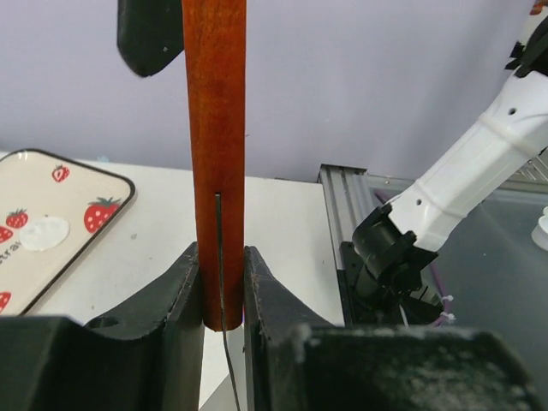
Measured from the camera, point (294, 151) is 73 centimetres away.
From the viewpoint of this photo, point (233, 262) is 11 centimetres away.
The camera sees point (114, 240) at a depth of 55 centimetres.
For point (371, 169) versus point (180, 90), the deeper object is point (371, 169).
Point (454, 201) lies at roughly 41 centimetres from the camera.
